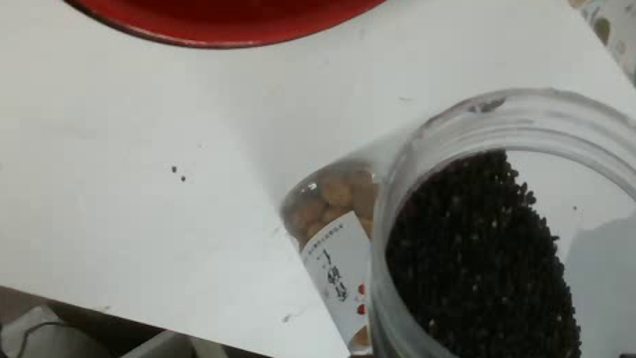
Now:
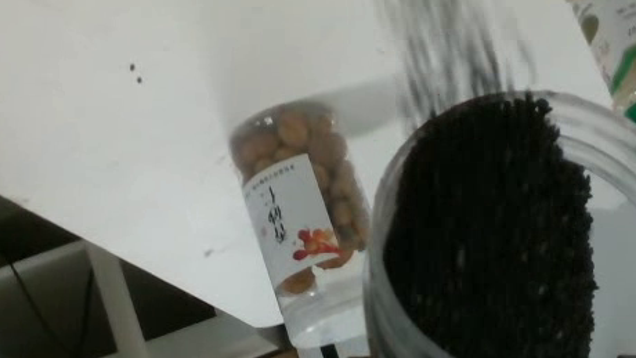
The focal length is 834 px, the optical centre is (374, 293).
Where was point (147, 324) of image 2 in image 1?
out of view
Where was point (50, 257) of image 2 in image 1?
[151, 346]
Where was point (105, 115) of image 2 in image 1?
[160, 216]
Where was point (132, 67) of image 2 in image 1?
[174, 169]
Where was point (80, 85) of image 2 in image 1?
[131, 194]
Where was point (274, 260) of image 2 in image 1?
[341, 318]
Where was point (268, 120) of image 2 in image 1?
[312, 186]
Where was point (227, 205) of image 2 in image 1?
[292, 271]
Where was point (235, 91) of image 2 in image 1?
[274, 167]
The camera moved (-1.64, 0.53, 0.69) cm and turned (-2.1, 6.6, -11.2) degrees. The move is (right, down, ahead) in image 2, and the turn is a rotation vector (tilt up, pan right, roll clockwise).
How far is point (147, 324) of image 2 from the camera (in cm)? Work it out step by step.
In image 1: out of view, so can't triangulate
Depth by eye ≈ 144.8 cm
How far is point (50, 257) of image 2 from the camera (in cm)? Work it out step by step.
In image 1: (151, 346)
Lens distortion: small
With the camera's turn undone = (151, 346) rotated by (2.1, -6.6, 11.2) degrees = (42, 261)
Parallax in x = 42 - 50 = -8 px, too small to triangulate
Depth by eye ≈ 128.5 cm
